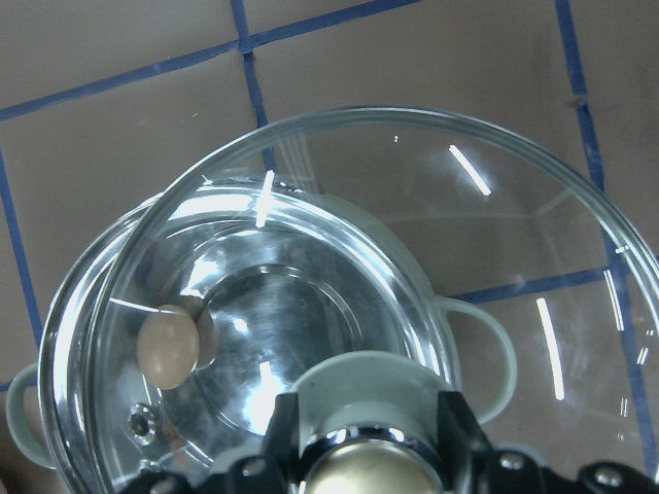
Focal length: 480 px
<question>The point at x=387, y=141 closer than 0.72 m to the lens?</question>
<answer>Yep.</answer>
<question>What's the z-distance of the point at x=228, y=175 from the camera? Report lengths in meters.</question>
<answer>0.231 m.</answer>
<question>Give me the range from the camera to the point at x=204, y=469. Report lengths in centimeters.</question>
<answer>33.8 cm.</answer>
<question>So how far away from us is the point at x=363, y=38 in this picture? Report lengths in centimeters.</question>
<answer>37.4 cm.</answer>
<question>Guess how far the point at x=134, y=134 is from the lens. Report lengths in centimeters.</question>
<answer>40.6 cm.</answer>
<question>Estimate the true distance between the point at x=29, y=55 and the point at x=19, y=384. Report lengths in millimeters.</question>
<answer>293 mm.</answer>
